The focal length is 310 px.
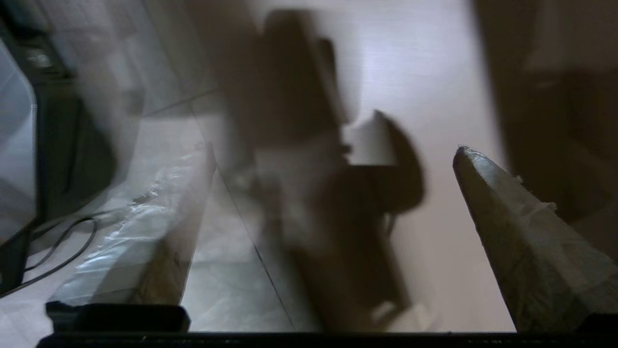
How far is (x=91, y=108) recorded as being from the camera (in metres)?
0.335

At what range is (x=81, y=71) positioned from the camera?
0.326 m

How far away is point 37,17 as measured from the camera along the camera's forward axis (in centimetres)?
27.9

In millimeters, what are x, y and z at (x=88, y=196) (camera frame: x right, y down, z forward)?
(-261, 26, 363)

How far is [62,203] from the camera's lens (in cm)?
33.0

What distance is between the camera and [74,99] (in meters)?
0.315

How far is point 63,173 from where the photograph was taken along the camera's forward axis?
31.8 centimetres

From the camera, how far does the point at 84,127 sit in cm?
32.8

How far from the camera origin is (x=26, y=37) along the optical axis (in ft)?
0.882

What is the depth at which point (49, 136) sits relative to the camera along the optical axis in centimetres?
29.2
